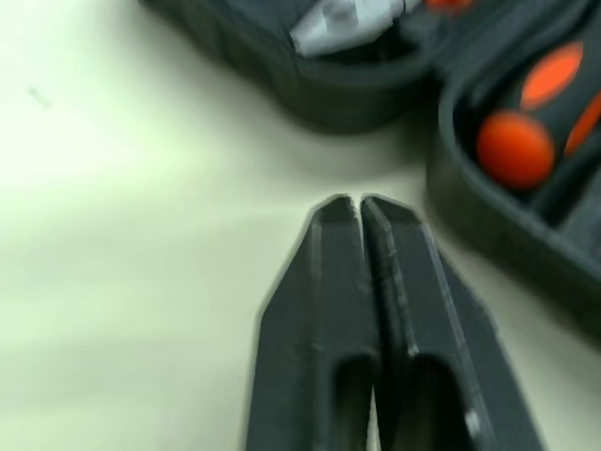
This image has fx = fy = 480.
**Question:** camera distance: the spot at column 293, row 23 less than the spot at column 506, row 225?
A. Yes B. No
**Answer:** B.

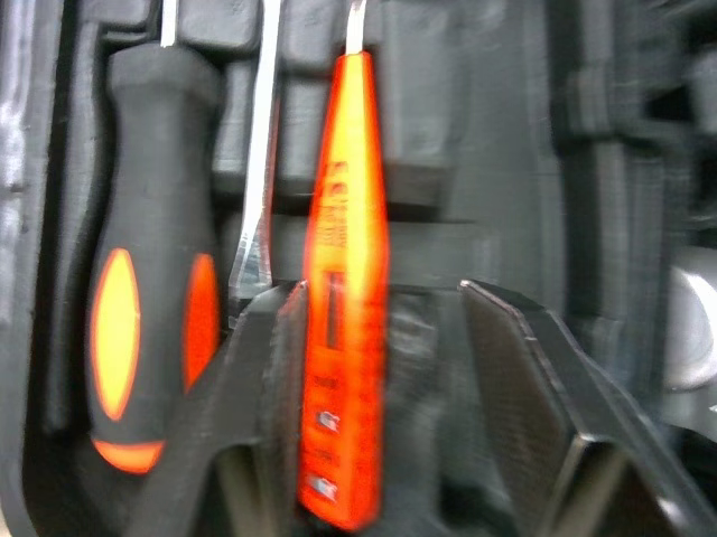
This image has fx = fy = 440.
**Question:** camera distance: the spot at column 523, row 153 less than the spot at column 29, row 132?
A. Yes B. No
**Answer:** B.

